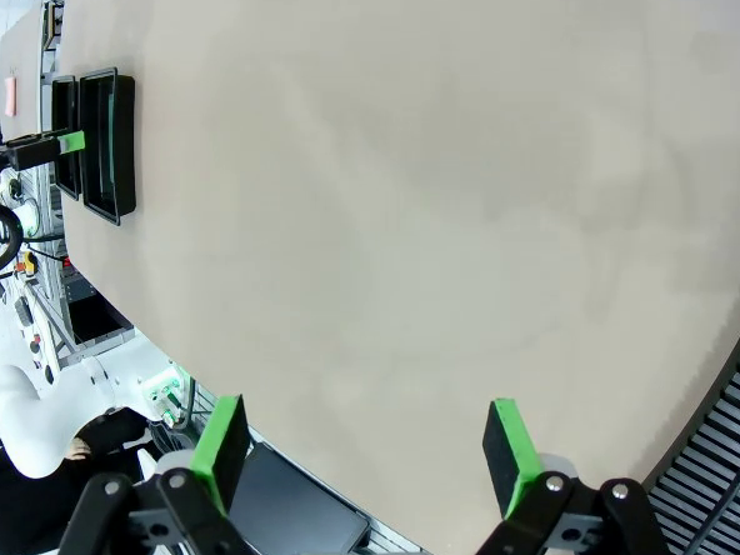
depth reading for the point at x=651, y=363: 8.0 inches
the point at x=156, y=275 depth (from camera): 19.6 inches
farther item, the point at x=278, y=189 vs the point at x=59, y=353: The point at x=59, y=353
the point at x=509, y=200 range from camera: 9.1 inches
the point at x=278, y=189 ↔ the point at x=156, y=275 distance: 10.0 inches
the point at x=458, y=361 distance from lens: 11.0 inches
measured distance the point at x=651, y=363 to the point at x=509, y=200: 4.6 inches
